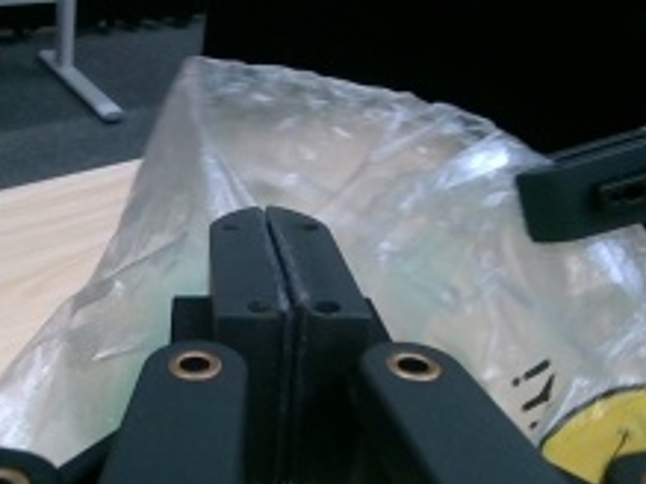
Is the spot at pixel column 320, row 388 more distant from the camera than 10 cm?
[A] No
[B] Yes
A
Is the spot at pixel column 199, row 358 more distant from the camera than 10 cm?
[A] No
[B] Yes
A
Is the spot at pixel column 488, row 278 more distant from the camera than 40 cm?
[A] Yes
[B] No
B
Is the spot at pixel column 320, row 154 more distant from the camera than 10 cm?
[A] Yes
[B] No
A
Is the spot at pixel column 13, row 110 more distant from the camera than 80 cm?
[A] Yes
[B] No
A
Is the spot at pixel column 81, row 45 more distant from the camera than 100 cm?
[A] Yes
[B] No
A
